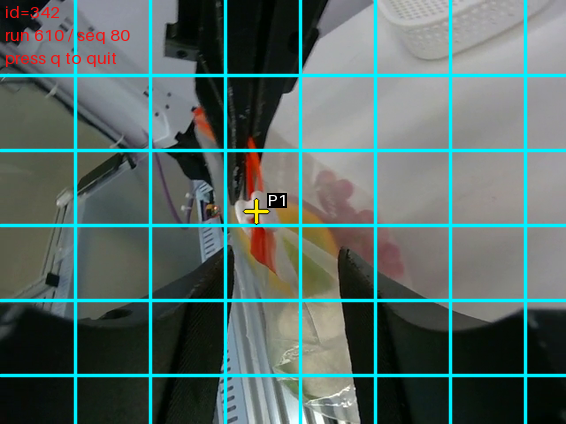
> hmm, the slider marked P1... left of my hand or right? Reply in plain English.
Hmm, left.
